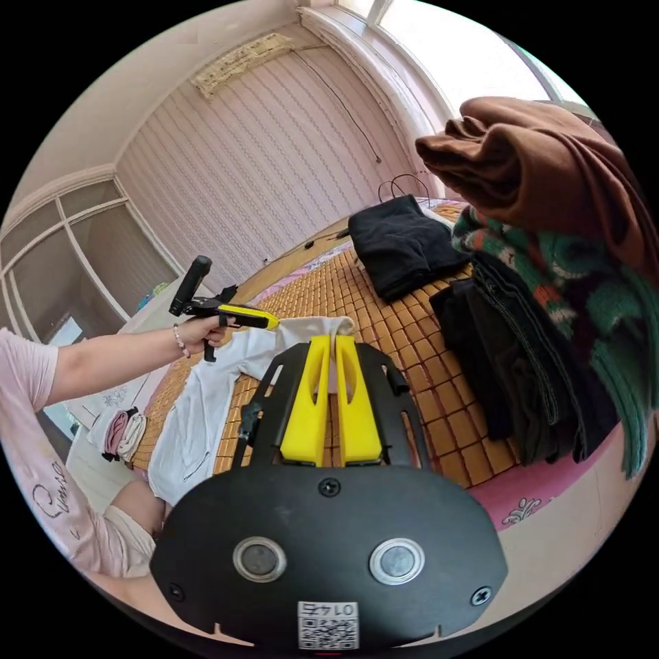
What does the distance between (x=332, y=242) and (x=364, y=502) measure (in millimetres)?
1177

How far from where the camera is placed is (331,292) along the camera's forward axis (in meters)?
0.569

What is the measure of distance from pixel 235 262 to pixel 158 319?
986 millimetres

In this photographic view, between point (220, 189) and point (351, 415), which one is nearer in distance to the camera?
point (351, 415)

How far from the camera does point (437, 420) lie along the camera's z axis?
0.187 m

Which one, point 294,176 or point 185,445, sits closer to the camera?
point 185,445

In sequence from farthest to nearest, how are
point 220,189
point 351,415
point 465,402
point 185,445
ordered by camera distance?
point 220,189 > point 185,445 > point 465,402 > point 351,415

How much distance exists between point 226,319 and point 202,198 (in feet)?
6.641

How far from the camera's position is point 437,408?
0.645ft

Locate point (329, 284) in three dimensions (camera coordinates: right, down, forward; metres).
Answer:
(-0.004, -0.170, 0.615)

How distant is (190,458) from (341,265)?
0.765 metres

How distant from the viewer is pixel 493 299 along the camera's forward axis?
0.169m

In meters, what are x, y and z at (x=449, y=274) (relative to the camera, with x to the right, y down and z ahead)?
(0.239, -0.126, 0.335)

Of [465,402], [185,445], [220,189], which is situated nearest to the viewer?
[465,402]

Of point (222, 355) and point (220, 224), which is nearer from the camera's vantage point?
point (222, 355)

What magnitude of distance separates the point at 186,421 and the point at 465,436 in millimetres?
704

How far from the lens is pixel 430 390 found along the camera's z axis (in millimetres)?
216

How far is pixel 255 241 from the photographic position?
1729 mm

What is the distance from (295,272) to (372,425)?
1.016 m

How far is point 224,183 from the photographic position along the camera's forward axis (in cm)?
133.0

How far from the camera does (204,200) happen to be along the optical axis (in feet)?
4.552

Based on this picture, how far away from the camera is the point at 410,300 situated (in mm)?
351

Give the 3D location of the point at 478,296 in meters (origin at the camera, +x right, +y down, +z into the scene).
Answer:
(0.187, -0.051, 0.199)
